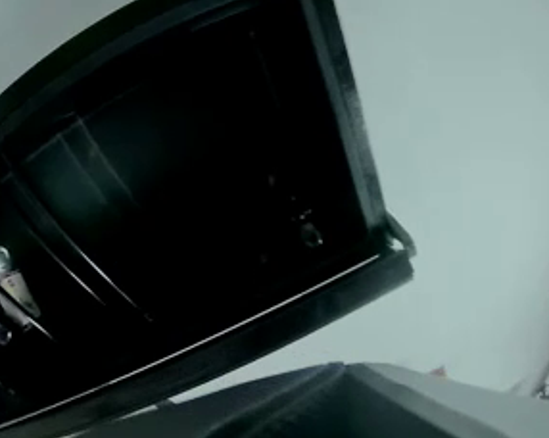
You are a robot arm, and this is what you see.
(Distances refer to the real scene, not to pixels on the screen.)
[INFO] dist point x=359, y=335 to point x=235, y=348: 85 cm
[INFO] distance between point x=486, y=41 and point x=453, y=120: 24 cm
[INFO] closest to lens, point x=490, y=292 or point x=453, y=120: point x=453, y=120
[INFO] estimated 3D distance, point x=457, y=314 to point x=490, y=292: 20 cm
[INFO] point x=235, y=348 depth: 37 cm
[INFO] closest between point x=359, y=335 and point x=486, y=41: point x=486, y=41
